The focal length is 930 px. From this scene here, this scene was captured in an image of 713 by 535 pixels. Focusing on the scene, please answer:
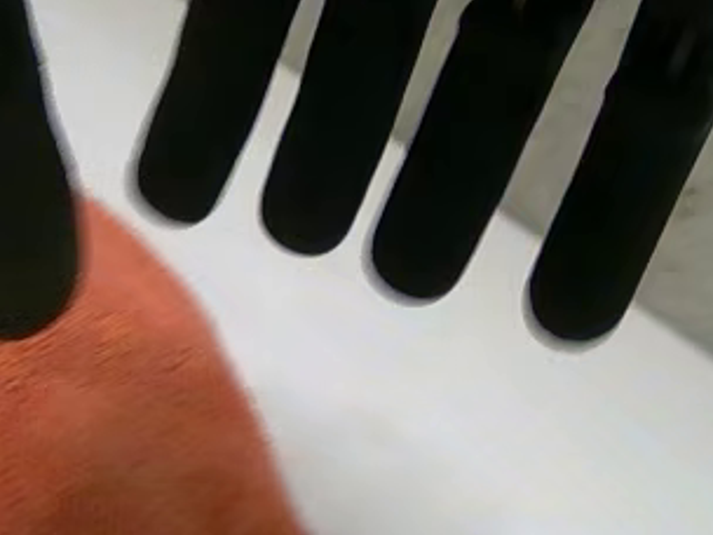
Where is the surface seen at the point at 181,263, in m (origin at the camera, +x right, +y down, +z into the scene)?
(-0.068, -0.001, 0.353)

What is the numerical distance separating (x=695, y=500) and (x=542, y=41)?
314 millimetres

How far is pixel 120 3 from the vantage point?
24.96 inches

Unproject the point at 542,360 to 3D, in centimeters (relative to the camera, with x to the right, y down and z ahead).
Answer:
(8.9, 4.5, 45.3)

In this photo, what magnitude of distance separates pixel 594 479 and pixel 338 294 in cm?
12.8

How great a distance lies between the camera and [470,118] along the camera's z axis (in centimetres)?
14.2

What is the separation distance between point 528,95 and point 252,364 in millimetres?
193

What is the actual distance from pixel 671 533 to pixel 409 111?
1.259ft

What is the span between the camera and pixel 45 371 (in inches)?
7.97

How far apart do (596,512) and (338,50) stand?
0.836 feet

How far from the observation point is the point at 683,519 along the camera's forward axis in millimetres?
378

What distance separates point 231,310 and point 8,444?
153 millimetres

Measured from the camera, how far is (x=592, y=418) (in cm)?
42.2

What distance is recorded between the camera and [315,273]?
407mm

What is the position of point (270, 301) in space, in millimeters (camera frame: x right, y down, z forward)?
(-34, 14, 362)

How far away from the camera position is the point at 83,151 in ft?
1.313

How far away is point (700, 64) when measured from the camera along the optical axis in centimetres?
12.8

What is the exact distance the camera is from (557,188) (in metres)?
0.636
